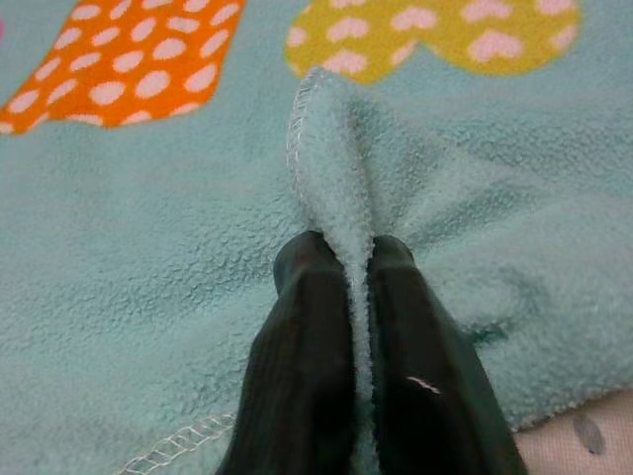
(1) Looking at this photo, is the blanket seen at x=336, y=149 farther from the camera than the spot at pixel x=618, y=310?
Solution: yes
